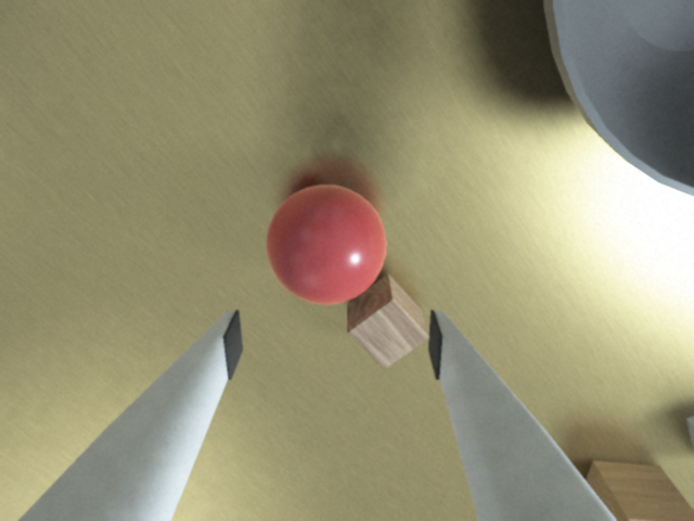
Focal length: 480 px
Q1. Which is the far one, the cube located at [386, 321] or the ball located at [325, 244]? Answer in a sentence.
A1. Between the cube located at [386, 321] and the ball located at [325, 244], the object deeper in the scene is the cube.

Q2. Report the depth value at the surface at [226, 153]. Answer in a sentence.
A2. The depth of the surface at [226, 153] is 24.1 cm.

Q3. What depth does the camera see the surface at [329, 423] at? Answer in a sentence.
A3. The estimated depth of the surface at [329, 423] from the camera is 30.8 cm.

